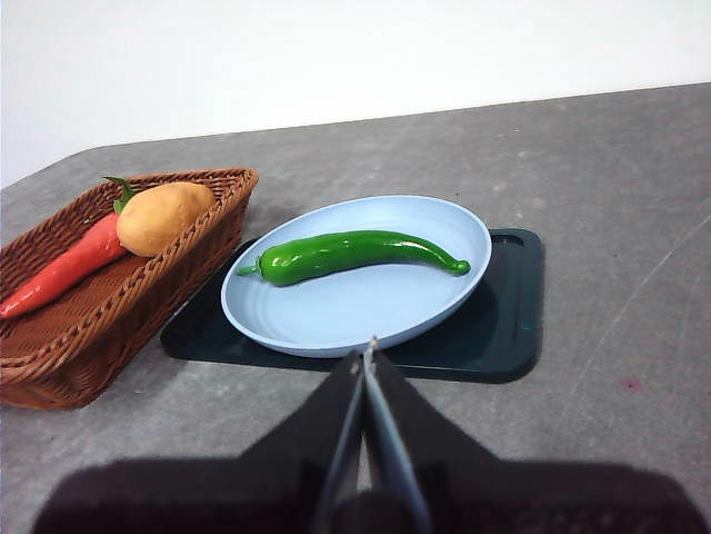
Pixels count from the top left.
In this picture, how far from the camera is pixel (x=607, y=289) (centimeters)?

~33.4 centimeters

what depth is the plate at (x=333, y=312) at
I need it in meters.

~0.359 meters

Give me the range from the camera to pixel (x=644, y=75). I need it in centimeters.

~64.1 centimeters

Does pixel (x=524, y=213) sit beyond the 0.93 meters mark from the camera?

no

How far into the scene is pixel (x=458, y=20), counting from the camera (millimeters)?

~668 millimeters

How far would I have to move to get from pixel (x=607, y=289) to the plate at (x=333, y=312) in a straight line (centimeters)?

~18.5 centimeters

